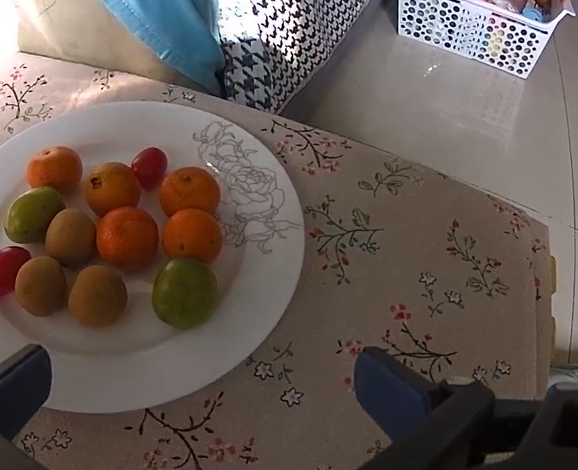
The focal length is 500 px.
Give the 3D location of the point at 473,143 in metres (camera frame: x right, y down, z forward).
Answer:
(0.360, -0.172, 0.924)

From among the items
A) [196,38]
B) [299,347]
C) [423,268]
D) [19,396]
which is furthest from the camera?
[196,38]

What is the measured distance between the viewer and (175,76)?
0.353 metres

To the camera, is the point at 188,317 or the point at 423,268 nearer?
the point at 188,317

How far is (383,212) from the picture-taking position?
0.970 feet

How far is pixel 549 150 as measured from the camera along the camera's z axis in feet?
3.055

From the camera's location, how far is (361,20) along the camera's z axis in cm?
93.0

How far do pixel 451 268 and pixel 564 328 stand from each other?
0.504m

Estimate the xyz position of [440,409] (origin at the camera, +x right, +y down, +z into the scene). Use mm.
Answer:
(27, 30, 82)

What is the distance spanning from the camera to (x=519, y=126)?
0.972m

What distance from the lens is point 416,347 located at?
0.810 feet

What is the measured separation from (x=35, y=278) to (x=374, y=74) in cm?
95.0

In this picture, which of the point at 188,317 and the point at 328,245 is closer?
the point at 188,317

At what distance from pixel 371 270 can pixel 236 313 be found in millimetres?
81

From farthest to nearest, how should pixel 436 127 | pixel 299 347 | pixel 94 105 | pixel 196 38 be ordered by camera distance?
pixel 436 127, pixel 196 38, pixel 94 105, pixel 299 347

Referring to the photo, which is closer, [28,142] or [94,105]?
[28,142]

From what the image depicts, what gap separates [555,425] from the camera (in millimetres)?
74

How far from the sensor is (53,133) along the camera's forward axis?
295 millimetres

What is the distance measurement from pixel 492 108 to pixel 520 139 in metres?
0.105

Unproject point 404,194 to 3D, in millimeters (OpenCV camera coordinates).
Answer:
(72, -25, 307)

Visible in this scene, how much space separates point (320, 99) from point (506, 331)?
0.770 meters

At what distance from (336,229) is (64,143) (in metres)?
0.177

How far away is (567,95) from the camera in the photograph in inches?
42.65
